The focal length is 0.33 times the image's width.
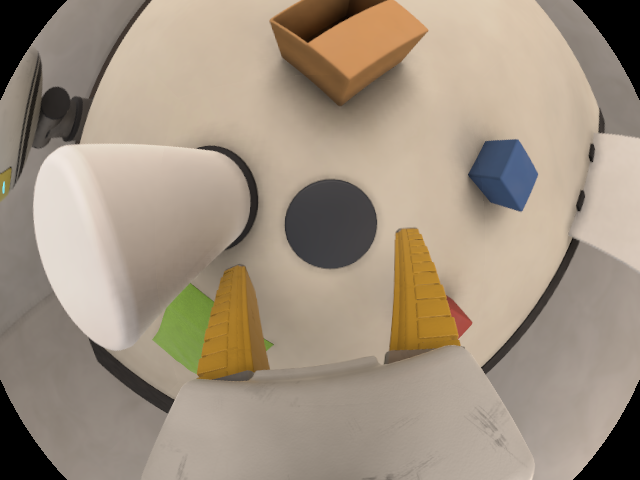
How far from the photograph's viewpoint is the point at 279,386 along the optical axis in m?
0.042

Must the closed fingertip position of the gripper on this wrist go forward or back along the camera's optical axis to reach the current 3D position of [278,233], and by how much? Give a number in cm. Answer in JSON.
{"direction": "forward", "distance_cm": 6.0}

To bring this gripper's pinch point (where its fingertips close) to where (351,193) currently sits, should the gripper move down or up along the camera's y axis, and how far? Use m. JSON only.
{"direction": "up", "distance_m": 0.065}

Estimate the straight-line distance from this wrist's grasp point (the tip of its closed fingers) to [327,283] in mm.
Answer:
88

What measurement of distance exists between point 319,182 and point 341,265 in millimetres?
94

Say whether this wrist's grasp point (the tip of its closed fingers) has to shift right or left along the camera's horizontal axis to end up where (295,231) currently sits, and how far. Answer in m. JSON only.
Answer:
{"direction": "left", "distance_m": 0.027}

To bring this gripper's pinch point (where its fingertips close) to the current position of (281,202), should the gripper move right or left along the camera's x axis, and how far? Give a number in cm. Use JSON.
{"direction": "left", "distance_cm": 4.2}

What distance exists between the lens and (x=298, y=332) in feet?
0.899

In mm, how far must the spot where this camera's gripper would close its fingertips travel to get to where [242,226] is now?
90

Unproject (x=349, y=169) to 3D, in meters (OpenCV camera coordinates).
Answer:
(0.030, -0.072, 0.206)

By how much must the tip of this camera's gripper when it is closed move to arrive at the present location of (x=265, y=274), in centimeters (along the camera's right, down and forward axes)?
(-6.6, 2.3, 7.6)

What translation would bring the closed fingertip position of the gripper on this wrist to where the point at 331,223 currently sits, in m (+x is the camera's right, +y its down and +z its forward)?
(0.011, -0.035, 0.051)

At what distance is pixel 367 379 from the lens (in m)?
0.039

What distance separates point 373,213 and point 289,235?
92 millimetres

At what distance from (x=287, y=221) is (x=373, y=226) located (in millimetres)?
91

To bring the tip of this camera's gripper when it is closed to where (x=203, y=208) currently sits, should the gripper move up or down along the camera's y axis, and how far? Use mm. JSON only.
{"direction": "up", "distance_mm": 37}

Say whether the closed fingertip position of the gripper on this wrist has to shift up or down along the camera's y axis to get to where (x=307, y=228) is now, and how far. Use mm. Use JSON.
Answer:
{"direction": "up", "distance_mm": 30}

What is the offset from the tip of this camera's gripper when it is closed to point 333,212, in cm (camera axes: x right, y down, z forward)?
(1.3, -4.6, 4.7)

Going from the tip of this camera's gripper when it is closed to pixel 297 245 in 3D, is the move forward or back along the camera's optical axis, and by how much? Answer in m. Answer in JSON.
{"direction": "forward", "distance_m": 0.058}

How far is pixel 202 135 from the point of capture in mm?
189
